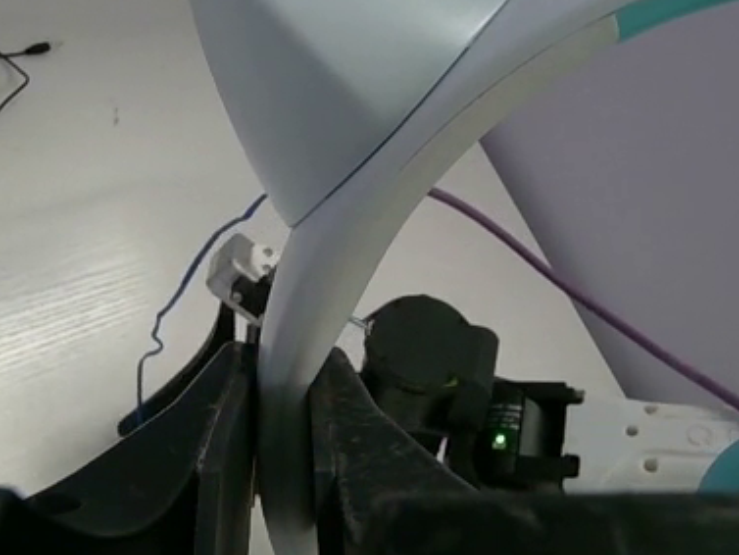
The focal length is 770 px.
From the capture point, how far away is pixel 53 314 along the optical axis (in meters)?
0.538

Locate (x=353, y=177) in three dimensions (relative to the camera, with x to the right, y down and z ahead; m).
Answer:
(-0.002, -0.014, 0.109)

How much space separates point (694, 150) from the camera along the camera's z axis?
806 mm

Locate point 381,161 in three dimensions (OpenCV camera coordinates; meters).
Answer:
(0.001, -0.016, 0.106)

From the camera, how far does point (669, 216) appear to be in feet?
2.771

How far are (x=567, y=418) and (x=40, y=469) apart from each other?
33.7 cm

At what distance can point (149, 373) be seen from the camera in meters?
0.567

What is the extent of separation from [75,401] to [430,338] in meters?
0.270

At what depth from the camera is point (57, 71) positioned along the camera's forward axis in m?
0.618

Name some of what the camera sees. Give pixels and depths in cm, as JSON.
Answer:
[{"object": "headband", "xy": [367, 197], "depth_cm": 10.8}]

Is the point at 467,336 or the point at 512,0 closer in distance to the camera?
the point at 512,0

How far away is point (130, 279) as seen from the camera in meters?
0.587

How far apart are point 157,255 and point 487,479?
320 mm

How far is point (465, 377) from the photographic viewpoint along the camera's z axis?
0.398m

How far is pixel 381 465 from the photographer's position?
87mm

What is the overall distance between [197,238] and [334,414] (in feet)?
1.825

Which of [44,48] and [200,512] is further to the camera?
[44,48]

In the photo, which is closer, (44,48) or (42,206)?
(42,206)
